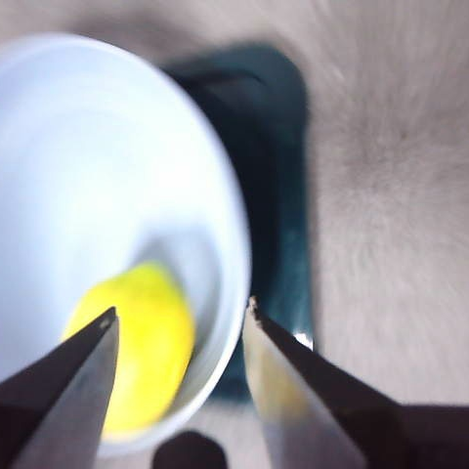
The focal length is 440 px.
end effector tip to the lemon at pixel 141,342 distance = 5.3 centimetres
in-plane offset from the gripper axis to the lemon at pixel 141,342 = 1.7 centimetres left / 3.0 centimetres down
